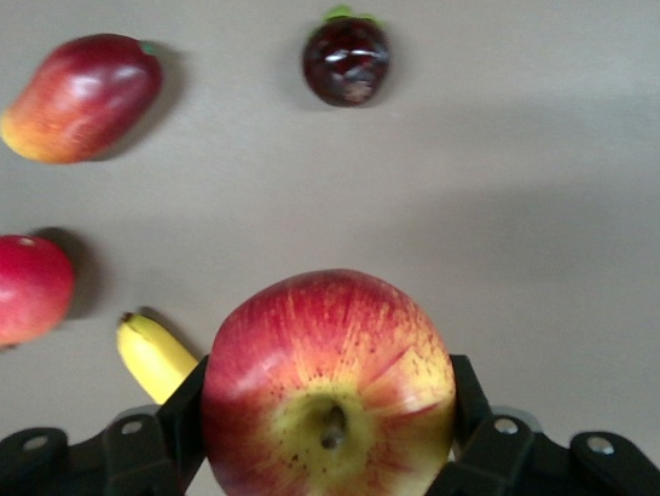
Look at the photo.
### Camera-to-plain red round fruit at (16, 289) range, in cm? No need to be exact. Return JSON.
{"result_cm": 32}

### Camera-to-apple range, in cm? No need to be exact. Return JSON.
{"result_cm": 11}

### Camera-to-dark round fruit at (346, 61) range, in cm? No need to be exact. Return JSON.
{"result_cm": 30}

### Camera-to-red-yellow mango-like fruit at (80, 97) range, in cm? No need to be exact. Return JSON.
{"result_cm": 30}

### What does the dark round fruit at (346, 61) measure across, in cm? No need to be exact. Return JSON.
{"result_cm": 5}

